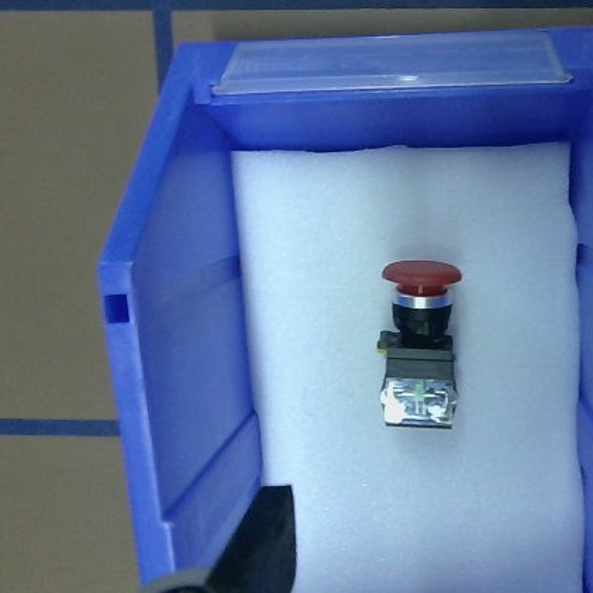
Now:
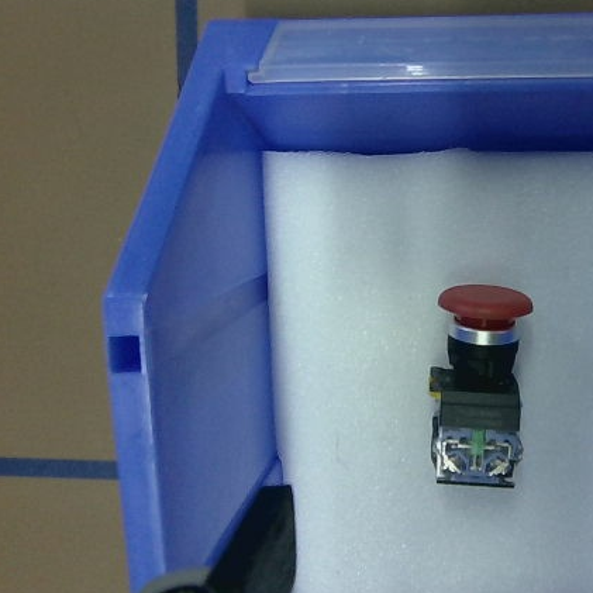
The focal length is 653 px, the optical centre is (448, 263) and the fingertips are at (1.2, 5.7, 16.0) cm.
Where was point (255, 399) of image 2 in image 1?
[232, 358]
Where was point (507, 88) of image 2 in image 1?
[428, 95]
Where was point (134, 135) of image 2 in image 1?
[125, 139]
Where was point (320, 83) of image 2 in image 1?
[272, 94]
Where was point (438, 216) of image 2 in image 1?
[383, 203]
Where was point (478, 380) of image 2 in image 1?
[416, 338]
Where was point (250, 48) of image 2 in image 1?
[213, 66]
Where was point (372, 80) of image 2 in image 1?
[316, 91]
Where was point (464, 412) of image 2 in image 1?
[405, 365]
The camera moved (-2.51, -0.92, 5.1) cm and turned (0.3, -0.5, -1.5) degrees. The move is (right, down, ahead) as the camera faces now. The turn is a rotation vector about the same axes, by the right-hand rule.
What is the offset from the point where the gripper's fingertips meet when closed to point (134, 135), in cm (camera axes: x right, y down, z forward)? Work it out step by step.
In image 1: (125, 139)
Lens distortion: small
Corrected for the turn = (125, 139) rotated by (-0.3, 0.5, 1.5) degrees = (136, 135)
Shift in x = 136 - 134 = 2 px, too small to triangulate
Depth ≈ 30.6 cm
Right of the camera = (x - centre x) * depth / focal length = (134 - 448) * 30.6 / 653 = -14.7 cm
Down from the camera = (y - centre y) * depth / focal length = (135 - 263) * 30.6 / 653 = -6.0 cm
Offset = (right, down, depth) - fingertips = (-14.7, -6.0, 30.6) - (1.2, 5.7, 16.0) = (-15.9, -11.7, 14.6) cm
Would the fingertips close on that exact spot? no
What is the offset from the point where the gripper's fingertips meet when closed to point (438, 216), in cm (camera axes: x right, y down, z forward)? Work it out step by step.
In image 1: (383, 203)
Lens distortion: small
Corrected for the turn = (383, 203) rotated by (-0.3, 0.5, 1.5) degrees = (390, 205)
Shift in x = 390 - 438 = -48 px
Pixels from centre = 390 - 448 = -58 px
Depth = (focal length * move right - pixels from centre * move ahead) / shift = (653 * (-2.51) - (-58) * 5.1) / (-48) = (-1639.03 - (-295.8)) / (-48) = -1343.23 / (-48) = 28.0 cm
Right of the camera = (x - centre x) * depth / focal length = (438 - 448) * 28.0 / 653 = -0.4 cm
Down from the camera = (y - centre y) * depth / focal length = (216 - 263) * 28.0 / 653 = -2.0 cm
Offset = (right, down, depth) - fingertips = (-0.4, -2.0, 28.0) - (1.2, 5.7, 16.0) = (-1.6, -7.7, 12.0) cm
Would the fingertips close on that exact spot? no
